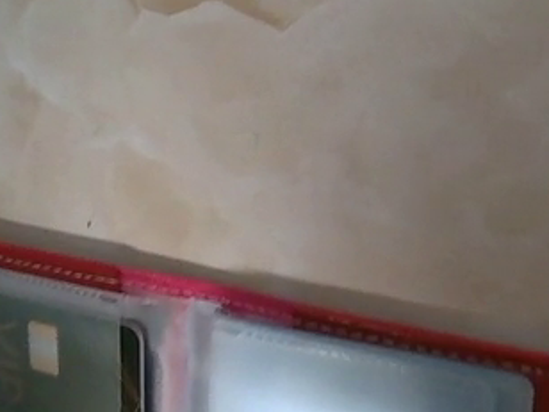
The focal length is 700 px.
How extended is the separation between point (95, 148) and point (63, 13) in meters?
0.030

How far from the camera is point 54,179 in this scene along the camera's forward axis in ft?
0.543

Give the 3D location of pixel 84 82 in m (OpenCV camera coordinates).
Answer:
(-0.040, -0.026, 0.158)

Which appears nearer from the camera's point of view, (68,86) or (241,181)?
(241,181)

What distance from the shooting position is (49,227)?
0.550 feet

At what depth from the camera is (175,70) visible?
146mm

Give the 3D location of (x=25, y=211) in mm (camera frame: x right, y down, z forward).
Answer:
(-57, 1, 171)

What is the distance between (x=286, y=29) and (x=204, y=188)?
0.117 feet

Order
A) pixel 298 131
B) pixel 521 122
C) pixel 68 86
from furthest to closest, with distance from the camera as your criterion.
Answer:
pixel 68 86 → pixel 298 131 → pixel 521 122

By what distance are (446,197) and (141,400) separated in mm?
80

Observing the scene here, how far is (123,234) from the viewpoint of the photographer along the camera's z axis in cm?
15.6

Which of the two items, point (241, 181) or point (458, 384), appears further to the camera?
point (241, 181)

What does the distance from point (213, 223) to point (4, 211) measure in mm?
60

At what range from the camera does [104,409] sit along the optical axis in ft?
0.519

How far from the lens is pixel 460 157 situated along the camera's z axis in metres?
0.116

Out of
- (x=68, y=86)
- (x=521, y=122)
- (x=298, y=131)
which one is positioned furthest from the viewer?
(x=68, y=86)

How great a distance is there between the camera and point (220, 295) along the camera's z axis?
14.4 centimetres

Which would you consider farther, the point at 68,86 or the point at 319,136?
the point at 68,86

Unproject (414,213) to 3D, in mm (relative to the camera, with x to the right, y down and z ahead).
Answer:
(25, 1, 121)

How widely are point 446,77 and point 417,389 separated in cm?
5.5

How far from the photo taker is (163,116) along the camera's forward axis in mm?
148

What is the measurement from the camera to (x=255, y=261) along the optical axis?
0.140 m
